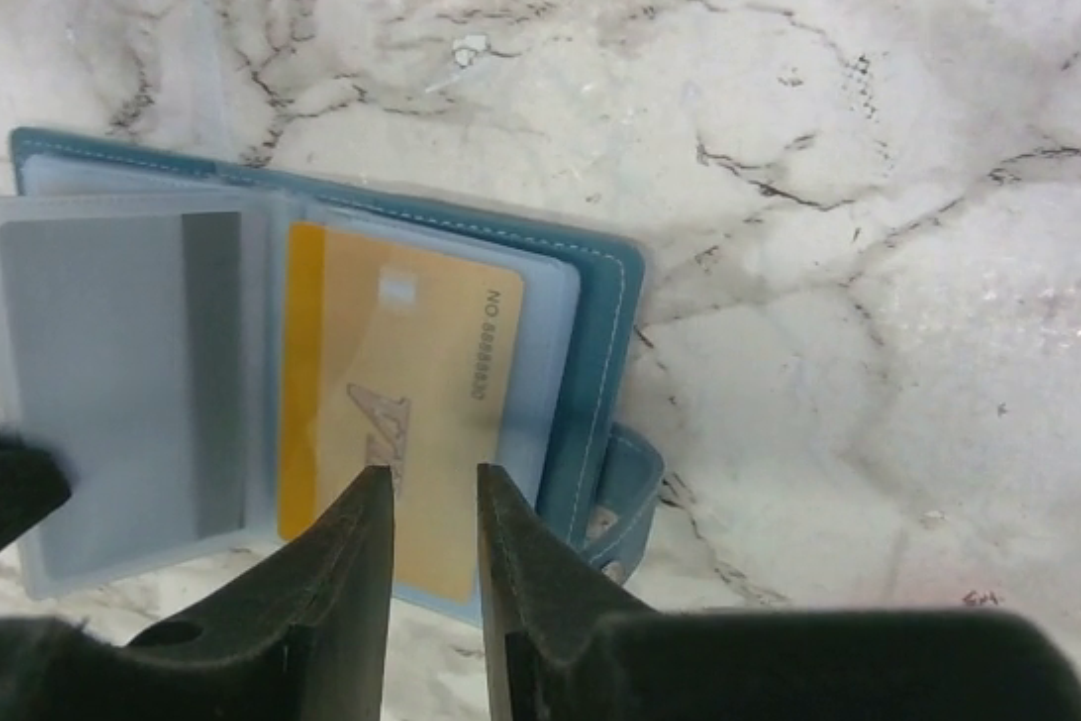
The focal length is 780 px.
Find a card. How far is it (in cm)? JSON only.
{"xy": [400, 331], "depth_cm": 16.9}
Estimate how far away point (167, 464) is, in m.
0.187
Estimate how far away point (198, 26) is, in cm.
17.0
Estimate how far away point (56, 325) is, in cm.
16.0
